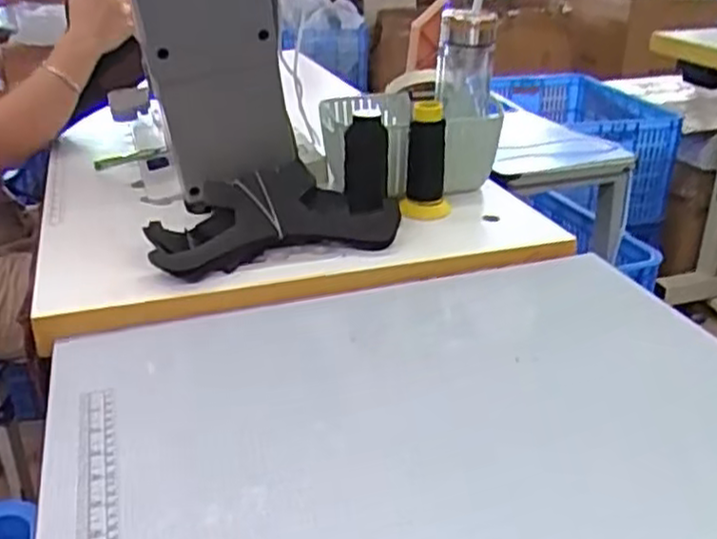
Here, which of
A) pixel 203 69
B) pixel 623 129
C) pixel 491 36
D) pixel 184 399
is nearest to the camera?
pixel 184 399

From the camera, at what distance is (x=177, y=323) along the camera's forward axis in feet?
2.199

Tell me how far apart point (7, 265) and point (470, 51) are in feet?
2.424

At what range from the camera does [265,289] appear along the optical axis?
2.261 ft

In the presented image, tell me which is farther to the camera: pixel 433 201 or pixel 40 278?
pixel 433 201

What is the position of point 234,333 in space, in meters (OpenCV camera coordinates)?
(-0.116, 0.060, 0.691)

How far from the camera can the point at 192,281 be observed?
68.4 cm

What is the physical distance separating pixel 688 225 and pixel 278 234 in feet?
6.079

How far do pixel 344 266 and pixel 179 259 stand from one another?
0.162m

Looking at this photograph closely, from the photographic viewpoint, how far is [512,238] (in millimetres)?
810

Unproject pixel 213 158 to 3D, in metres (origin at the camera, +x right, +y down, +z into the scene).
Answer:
(-0.202, -0.154, 1.028)

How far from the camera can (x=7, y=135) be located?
966 mm

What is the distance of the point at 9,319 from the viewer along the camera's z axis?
1.068 m

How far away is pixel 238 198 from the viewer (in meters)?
0.743

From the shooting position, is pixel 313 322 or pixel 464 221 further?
pixel 464 221

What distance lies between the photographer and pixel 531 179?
3.689ft

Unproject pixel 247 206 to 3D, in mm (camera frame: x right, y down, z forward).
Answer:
(-110, -63, 730)

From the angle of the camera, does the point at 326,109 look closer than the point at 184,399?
No

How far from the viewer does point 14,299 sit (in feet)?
3.537

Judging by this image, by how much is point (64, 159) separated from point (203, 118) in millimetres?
212

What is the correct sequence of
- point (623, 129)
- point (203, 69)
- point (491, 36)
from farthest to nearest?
point (623, 129) > point (491, 36) > point (203, 69)

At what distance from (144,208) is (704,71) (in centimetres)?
187.3

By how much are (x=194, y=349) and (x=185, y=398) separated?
0.049 meters
